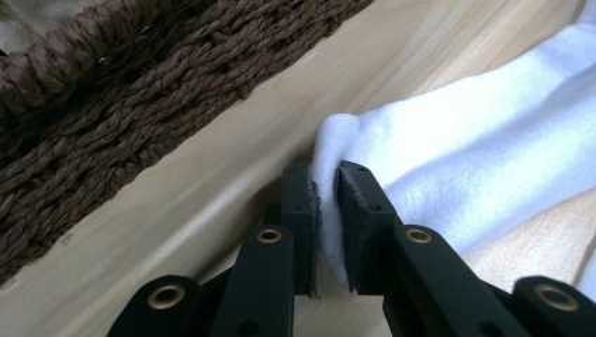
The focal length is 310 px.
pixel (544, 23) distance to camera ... 141 millimeters
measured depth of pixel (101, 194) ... 116 millimeters
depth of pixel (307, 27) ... 128 millimeters
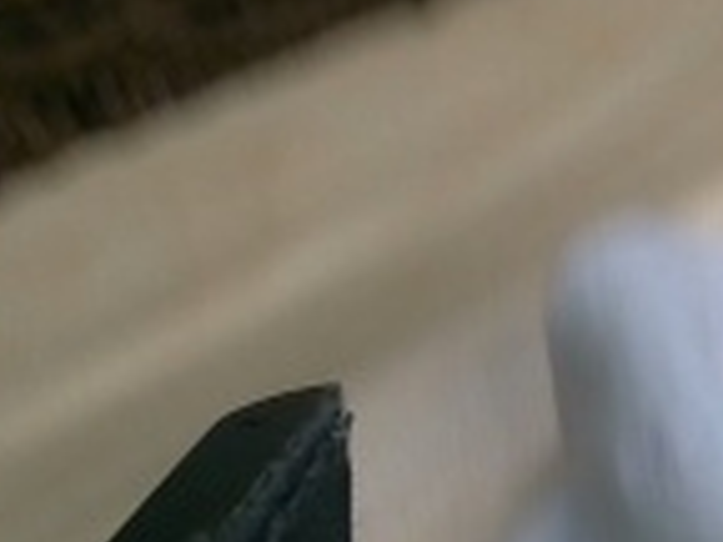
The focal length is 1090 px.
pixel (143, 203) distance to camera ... 155 millimeters
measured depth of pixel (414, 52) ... 166 millimeters
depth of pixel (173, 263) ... 150 millimeters
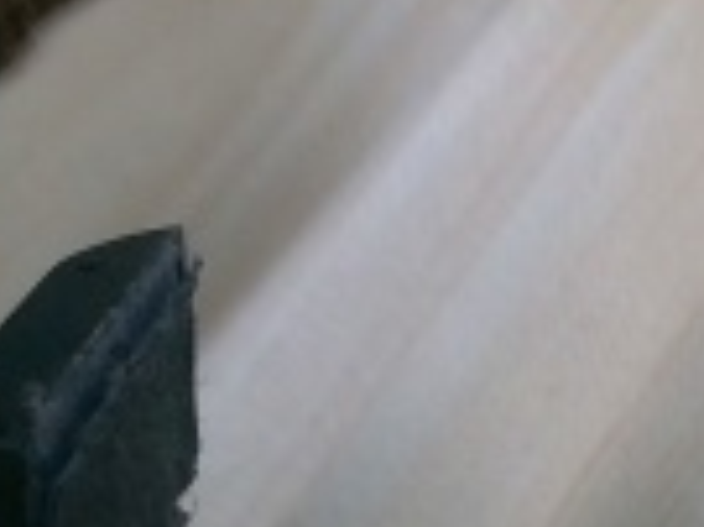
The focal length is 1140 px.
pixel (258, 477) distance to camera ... 129 millimeters
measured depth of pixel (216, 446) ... 131 millimeters
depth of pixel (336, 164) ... 150 millimeters
